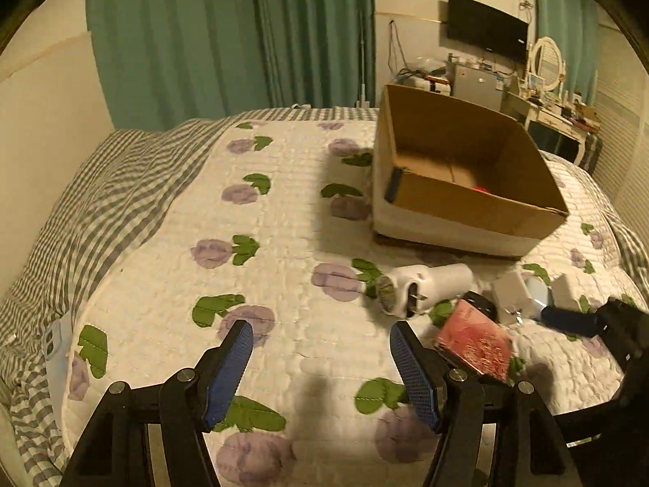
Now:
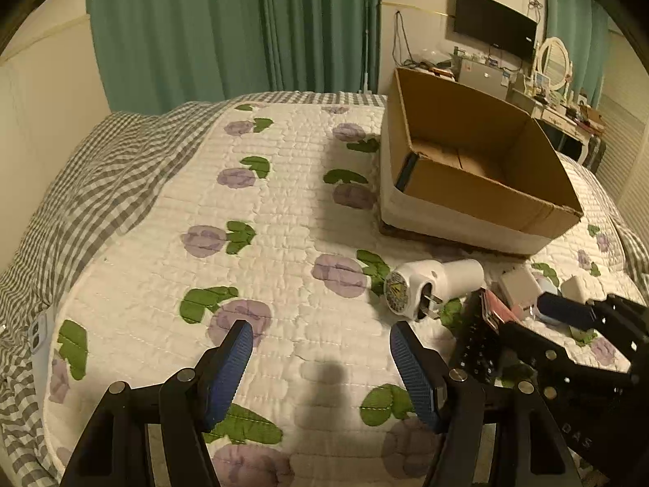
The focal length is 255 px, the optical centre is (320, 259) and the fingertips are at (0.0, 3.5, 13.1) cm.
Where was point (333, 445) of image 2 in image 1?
[331, 431]
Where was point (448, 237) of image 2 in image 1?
[437, 243]
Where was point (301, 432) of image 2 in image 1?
[302, 420]
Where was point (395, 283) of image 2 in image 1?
[385, 286]
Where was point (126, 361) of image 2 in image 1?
[142, 361]
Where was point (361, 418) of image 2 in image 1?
[355, 407]
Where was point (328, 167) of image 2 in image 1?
[325, 182]
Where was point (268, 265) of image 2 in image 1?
[271, 274]
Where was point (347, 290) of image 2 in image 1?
[342, 294]
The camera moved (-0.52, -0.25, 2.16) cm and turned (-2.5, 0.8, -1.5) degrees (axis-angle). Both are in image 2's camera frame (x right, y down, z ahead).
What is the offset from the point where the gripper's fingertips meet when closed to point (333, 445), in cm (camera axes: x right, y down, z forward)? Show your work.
In image 1: (331, 431)
Lens distortion: too large to triangulate
Depth: about 11.1 cm
Right of the camera: about 0.7 cm
Down from the camera: about 10.1 cm
Offset = (right, down, depth) - fingertips = (0.7, 10.1, 11.1) - (0.0, 3.5, 13.1) = (0.7, 6.6, -2.0) cm
Would closing now pinch that exact spot? no
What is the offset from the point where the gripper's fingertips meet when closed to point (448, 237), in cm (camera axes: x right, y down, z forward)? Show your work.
In image 1: (437, 243)
Lens distortion: too large to triangulate
Depth: about 22.7 cm
Right of the camera: about 12.6 cm
Down from the camera: about -2.1 cm
Offset = (right, down, depth) - fingertips = (12.6, -2.1, 22.7) - (0.0, 3.5, 13.1) = (12.6, -5.6, 9.6) cm
Would closing now pinch that exact spot? no
